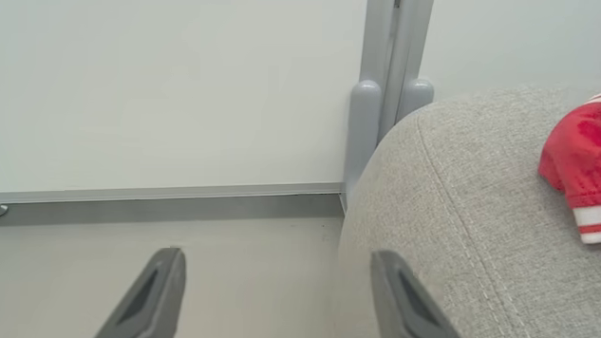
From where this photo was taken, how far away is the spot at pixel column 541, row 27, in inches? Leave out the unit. 23.1
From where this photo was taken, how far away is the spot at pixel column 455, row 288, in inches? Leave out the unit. 8.5
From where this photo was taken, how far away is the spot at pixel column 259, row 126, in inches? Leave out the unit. 24.7
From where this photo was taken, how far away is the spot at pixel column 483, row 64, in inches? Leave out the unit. 23.8
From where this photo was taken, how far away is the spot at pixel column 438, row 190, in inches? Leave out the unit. 10.5
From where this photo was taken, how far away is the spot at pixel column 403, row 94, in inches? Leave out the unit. 24.1
